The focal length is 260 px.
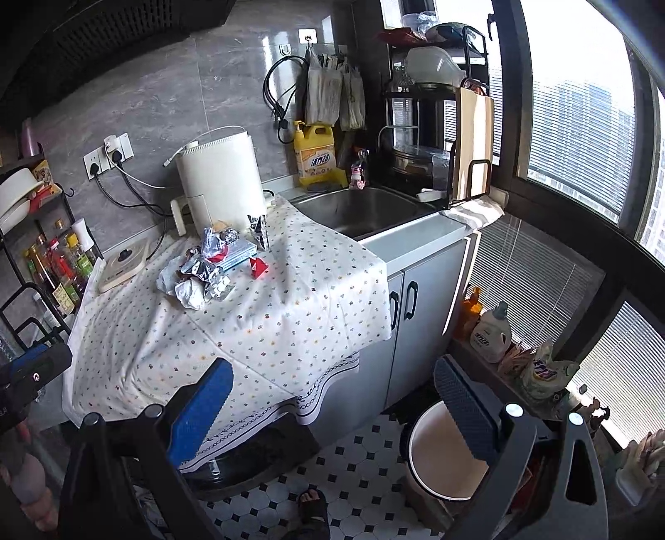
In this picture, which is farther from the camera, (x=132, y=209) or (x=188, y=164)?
(x=132, y=209)

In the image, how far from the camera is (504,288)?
2.569ft

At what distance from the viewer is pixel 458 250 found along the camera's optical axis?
2.037 ft

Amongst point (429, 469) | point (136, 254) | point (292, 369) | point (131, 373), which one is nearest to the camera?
point (131, 373)

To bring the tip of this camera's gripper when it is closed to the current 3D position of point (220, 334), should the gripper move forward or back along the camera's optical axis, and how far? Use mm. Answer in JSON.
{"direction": "forward", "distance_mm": 236}

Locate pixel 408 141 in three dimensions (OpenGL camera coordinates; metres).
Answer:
(0.286, 0.537, -0.819)

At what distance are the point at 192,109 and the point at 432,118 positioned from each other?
83.3 centimetres

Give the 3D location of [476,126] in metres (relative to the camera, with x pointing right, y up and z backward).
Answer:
(0.367, 0.403, -0.479)

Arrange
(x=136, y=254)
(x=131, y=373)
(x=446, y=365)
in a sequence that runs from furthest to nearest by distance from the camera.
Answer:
1. (x=136, y=254)
2. (x=131, y=373)
3. (x=446, y=365)

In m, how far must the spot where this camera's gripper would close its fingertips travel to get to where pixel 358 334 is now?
0.385

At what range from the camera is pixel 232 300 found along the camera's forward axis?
16.78 inches

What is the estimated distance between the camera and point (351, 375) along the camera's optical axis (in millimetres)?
668

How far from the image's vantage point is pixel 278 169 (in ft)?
2.735

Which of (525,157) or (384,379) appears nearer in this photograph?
(525,157)

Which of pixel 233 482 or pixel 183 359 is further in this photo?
pixel 233 482

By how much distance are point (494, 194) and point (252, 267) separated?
28.22 inches

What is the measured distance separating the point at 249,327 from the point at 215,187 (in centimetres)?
36.6

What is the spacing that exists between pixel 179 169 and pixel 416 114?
800 millimetres

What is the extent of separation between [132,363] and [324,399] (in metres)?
0.513

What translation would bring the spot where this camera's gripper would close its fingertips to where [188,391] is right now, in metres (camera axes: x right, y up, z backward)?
(-0.056, -0.004, 0.049)

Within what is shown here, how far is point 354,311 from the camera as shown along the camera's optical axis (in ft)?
1.547

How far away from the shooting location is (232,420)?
43.3 centimetres

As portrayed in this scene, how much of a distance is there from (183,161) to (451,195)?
67.4cm

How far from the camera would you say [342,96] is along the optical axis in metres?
0.714

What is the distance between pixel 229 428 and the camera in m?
0.444

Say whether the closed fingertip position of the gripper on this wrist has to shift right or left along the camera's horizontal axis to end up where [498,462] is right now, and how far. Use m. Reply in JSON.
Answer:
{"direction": "right", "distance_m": 0.042}

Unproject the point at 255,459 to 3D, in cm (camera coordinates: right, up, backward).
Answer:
(-24.9, -56.6, -65.9)
